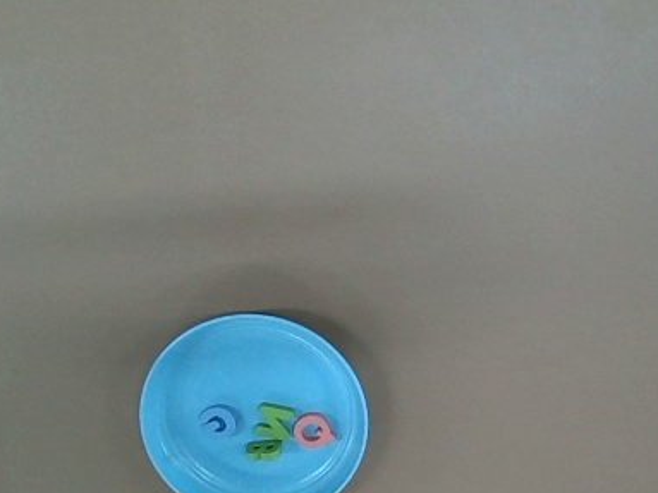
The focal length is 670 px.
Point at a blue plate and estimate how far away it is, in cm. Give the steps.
Position in the image: (253, 404)
Edges: (141, 419), (368, 419)
Span in the image = 368 − 141 = 227 px
Physical span ≈ 19.8 cm
Distance from the camera = focal length × physical span / span in the image = 670 × 19.8 / 227 = 58.4 cm
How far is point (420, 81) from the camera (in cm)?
53.8
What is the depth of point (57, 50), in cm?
53.1
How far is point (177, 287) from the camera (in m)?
0.576
